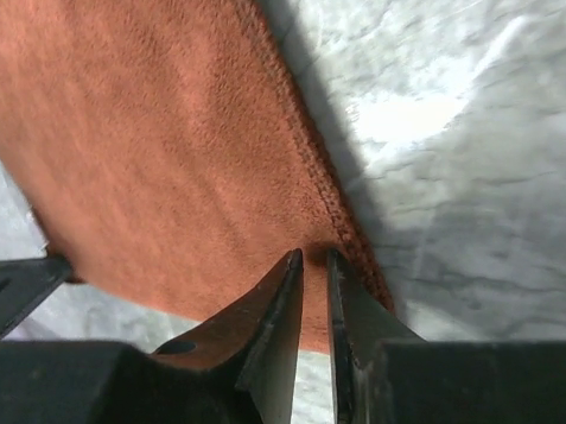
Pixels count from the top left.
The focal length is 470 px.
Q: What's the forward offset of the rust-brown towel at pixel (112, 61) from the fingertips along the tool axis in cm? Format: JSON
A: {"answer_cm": 7.0}
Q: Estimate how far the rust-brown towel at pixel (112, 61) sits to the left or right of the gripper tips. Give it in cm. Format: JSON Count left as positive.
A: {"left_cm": 7.7}
